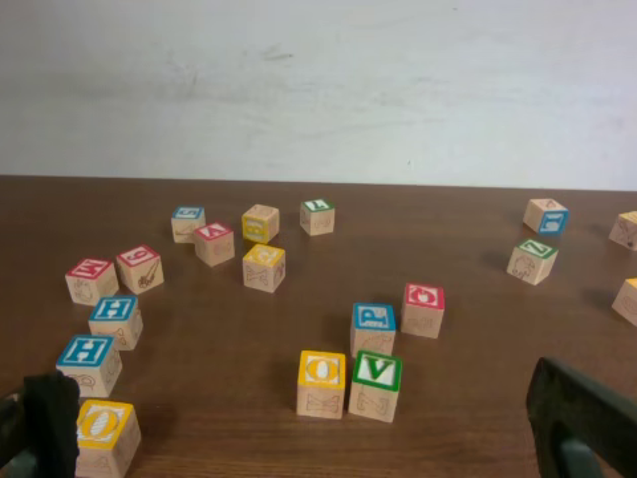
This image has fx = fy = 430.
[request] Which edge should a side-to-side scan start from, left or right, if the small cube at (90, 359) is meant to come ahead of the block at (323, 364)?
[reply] Left.
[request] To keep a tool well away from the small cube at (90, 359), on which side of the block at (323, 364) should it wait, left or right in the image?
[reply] Right.
